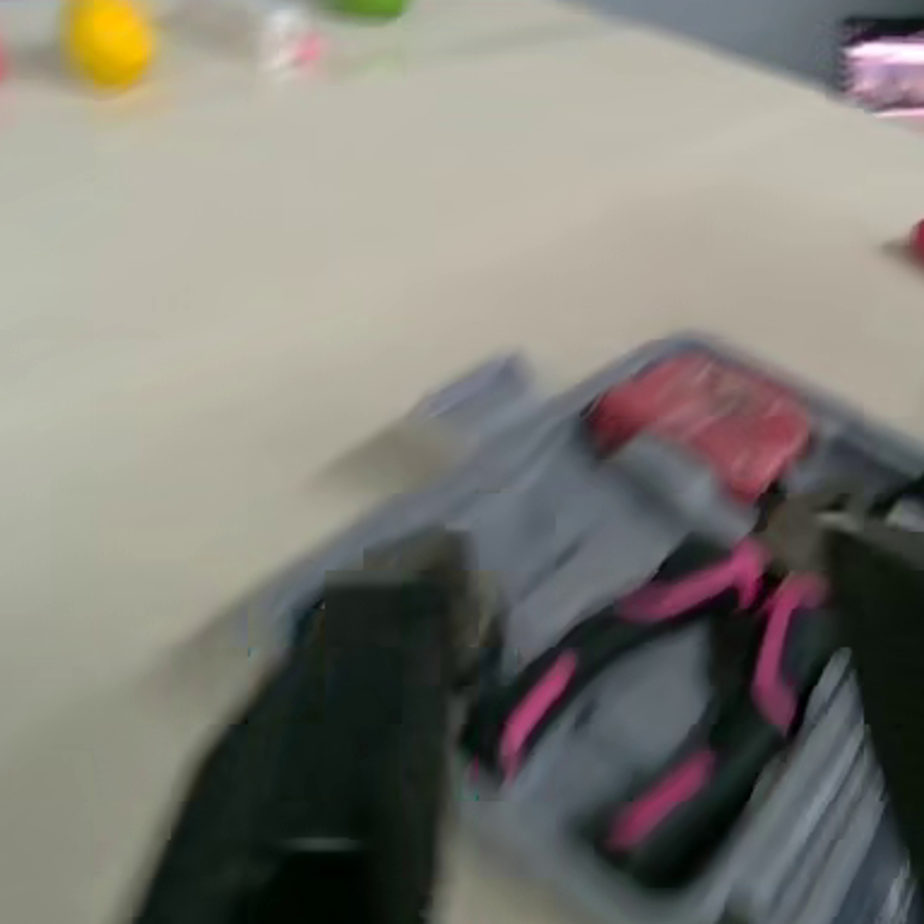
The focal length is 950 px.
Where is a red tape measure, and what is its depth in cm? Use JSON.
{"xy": [713, 415], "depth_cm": 29.5}
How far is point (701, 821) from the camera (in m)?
0.184
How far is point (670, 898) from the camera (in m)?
0.173
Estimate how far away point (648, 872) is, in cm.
17.6
